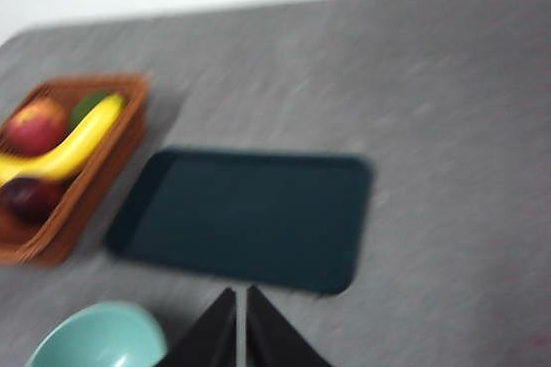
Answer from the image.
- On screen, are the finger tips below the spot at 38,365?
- No.
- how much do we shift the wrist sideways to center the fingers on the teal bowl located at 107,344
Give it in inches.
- The lateral offset of the teal bowl located at 107,344 from the gripper fingertips is 4.4 in to the left.
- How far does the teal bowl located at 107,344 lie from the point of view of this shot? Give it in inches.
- The estimated depth of the teal bowl located at 107,344 from the camera is 15.1 in.
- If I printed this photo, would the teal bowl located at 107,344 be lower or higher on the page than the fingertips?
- The teal bowl located at 107,344 is lower in the photo.
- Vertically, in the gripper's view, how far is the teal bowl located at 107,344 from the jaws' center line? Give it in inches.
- In the eye-in-hand camera, the up/down gap between the gripper's aim and the teal bowl located at 107,344 is 7.3 in down.
